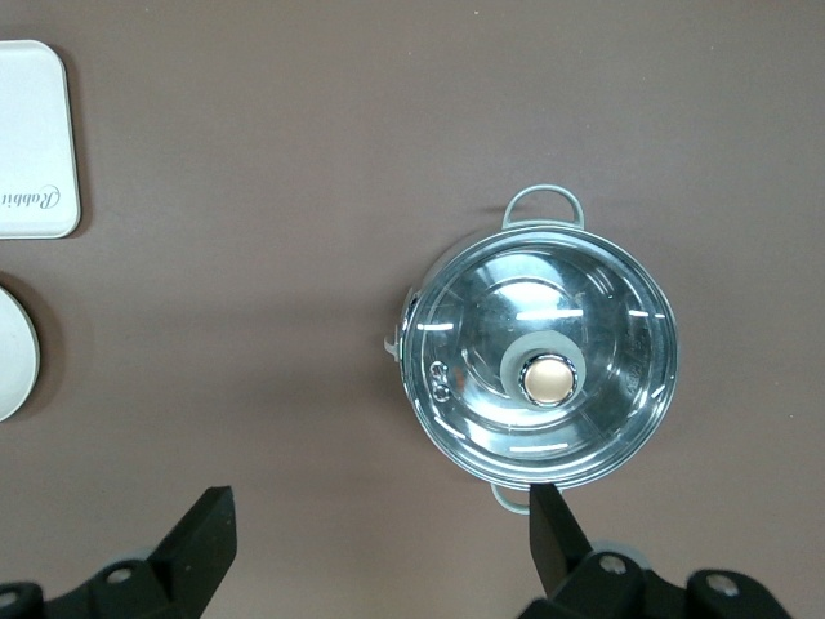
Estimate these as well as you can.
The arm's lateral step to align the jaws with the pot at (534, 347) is 10.5 centimetres to the right.
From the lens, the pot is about 38.9 centimetres away.
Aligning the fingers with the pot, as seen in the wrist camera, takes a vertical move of 0.6 centimetres up.
